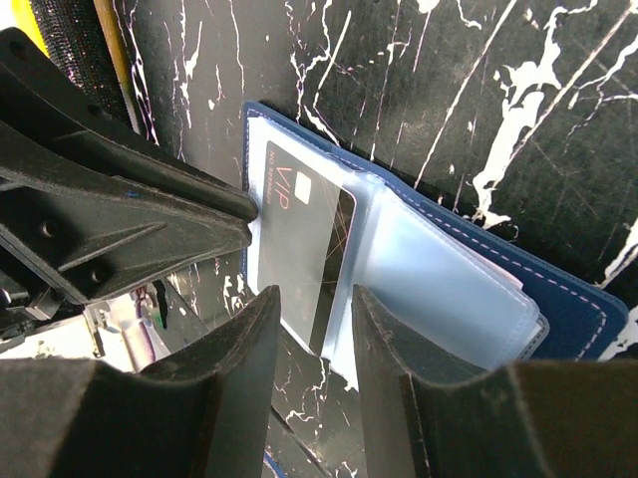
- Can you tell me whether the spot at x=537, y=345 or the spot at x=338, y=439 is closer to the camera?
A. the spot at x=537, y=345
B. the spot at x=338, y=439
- A.
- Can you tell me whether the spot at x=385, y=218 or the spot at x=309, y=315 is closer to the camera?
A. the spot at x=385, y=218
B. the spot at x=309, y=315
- A.
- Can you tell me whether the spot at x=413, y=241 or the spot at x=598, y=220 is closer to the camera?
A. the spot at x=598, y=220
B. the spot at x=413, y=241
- A.
